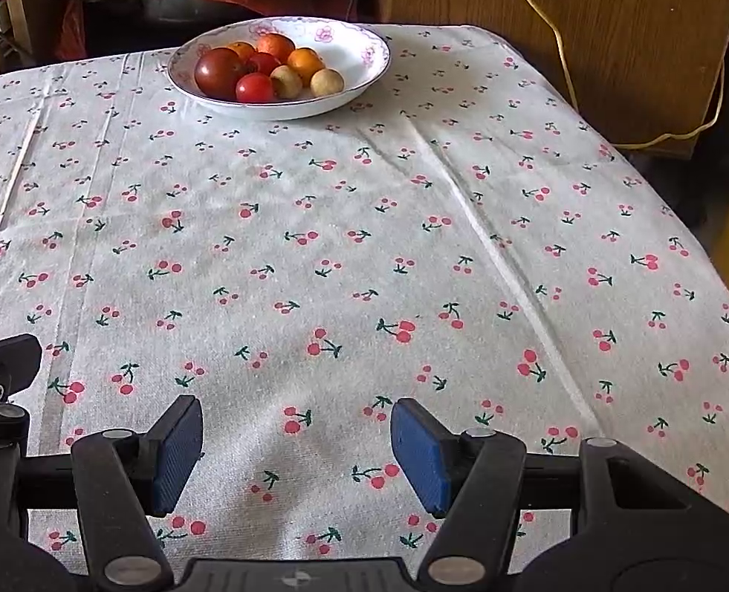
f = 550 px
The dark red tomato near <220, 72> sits 0.385 m from the camera.
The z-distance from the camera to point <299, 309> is 0.273 m.
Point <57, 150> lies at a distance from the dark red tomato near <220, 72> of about 0.140 m.
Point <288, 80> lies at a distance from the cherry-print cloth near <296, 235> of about 0.154 m.
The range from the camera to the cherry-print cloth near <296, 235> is 0.313 m.
